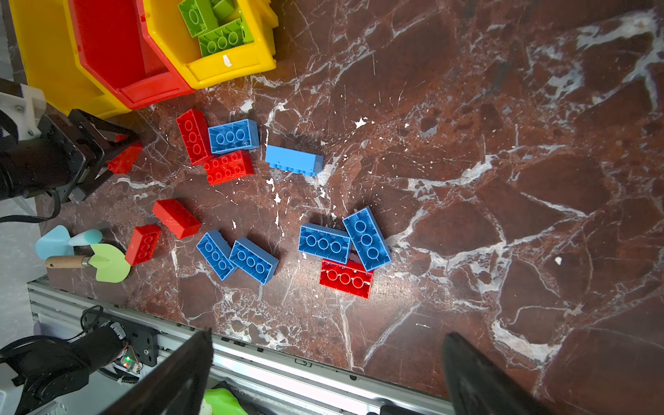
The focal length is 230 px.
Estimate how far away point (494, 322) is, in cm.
26.0
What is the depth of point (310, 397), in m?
0.351
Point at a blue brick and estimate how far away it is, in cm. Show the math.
Position in the image: (360, 223)
Edge pixels: (355, 213), (380, 266)
Size in pixels = sqrt((380 - 355)^2 + (266 - 213)^2) = 59 px
Real size ≈ 6.5 cm
Depth = focal length * real size / size in pixels = 230 * 6.5 / 59 = 25.3 cm
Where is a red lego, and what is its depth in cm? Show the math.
Position in the image: (349, 278)
Edge pixels: (321, 268), (371, 283)
Size in pixels = sqrt((371 - 321)^2 + (283 - 268)^2) = 52 px
Real size ≈ 6.3 cm
Depth = focal length * real size / size in pixels = 230 * 6.3 / 52 = 27.9 cm
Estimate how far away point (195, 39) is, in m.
0.293
